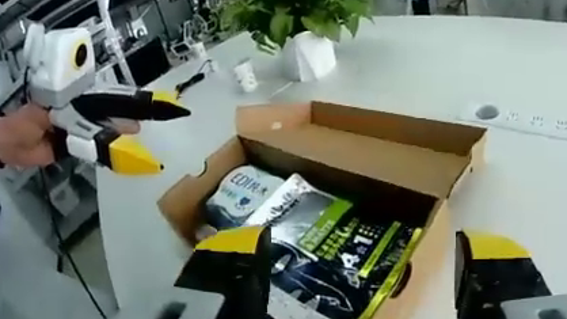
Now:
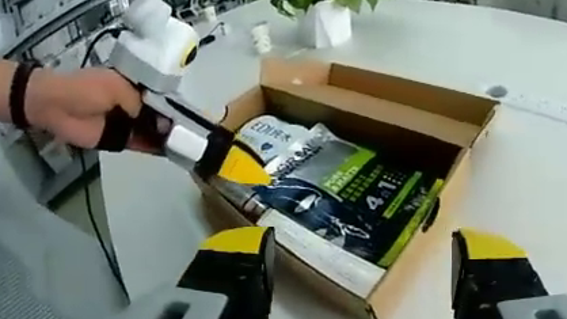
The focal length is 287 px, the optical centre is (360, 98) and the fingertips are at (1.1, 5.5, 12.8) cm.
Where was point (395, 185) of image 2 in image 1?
[371, 240]
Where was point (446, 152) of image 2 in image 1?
[424, 202]
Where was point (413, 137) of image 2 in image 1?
[388, 188]
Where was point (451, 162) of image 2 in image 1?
[429, 210]
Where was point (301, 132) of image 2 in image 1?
[278, 184]
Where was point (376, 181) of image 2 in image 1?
[352, 236]
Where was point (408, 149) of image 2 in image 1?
[386, 198]
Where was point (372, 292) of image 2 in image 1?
out of view
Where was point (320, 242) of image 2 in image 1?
[295, 304]
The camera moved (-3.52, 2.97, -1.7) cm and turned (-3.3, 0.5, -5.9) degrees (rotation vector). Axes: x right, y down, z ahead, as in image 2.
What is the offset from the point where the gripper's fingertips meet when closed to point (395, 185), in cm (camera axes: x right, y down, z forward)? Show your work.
Same point in image 1: (371, 240)
Lens distortion: large, but it has little effect on this depth
Without the rotation = (371, 240) rotated by (3.3, -0.5, 5.9) degrees = (355, 220)
Disparity in x = 355 - 395 = -40 px
Pixels from centre = 355 - 360 = -5 px
Depth = (focal length * move right - pixels from centre * move ahead) / disparity = (287 * (-3.52) - (-5) * (-1.7)) / (-40) = (-1010.24 - 8.5) / (-40) = -1018.74 / (-40) = 25.5 cm
Right of the camera: about 3.2 cm
Down from the camera: about 8.1 cm
From the fingertips = (right, down, depth) - fingertips = (3.2, 8.1, 25.5) - (1.1, 5.5, 12.8) = (2.1, 2.6, 12.7) cm
Would the fingertips close on that exact spot? no
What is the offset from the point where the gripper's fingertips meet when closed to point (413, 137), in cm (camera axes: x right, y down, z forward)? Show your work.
Same point in image 1: (388, 188)
Lens distortion: small
Without the rotation = (388, 188) rotated by (3.3, -0.5, 5.9) degrees = (377, 172)
Disparity in x = 377 - 413 = -36 px
Pixels from centre = 377 - 360 = 17 px
Depth = (focal length * move right - pixels from centre * move ahead) / disparity = (287 * (-3.52) - 17 * (-1.7)) / (-36) = (-1010.24 - (-28.9)) / (-36) = -981.34 / (-36) = 27.3 cm
Right of the camera = (x - centre x) * depth / focal length = (413 - 360) * 27.3 / 287 = 5.0 cm
Down from the camera = (y - centre y) * depth / focal length = (137 - 98) * 27.3 / 287 = 3.7 cm
From the fingertips = (right, down, depth) - fingertips = (5.0, 3.7, 27.3) - (1.1, 5.5, 12.8) = (3.9, -1.8, 14.5) cm
Would the fingertips close on that exact spot? no
